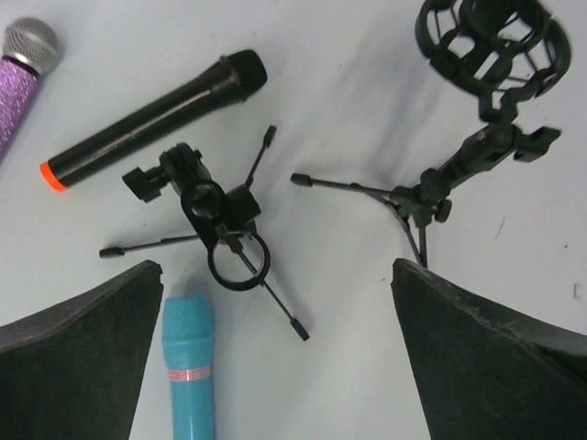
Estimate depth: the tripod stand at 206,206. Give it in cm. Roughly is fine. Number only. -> 18
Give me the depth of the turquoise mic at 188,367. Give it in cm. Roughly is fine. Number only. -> 33
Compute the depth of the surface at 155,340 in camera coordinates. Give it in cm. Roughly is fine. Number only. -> 37
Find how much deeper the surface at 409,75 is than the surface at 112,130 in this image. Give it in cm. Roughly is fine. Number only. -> 6
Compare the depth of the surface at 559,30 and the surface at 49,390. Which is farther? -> surface at 559,30
